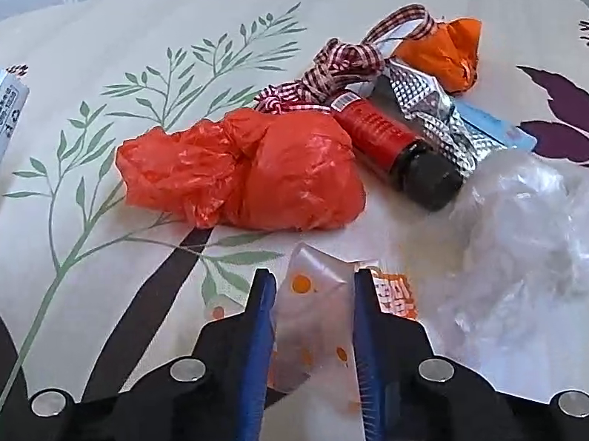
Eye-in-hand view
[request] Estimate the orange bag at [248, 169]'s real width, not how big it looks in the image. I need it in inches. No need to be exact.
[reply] 2 in wide.
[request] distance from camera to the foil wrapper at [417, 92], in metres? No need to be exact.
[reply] Somewhere near 0.20 m.
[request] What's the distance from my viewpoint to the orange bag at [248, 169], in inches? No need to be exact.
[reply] Its depth is about 7 in.
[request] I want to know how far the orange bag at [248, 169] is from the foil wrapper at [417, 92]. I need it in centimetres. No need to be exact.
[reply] They're about 9 cm apart.
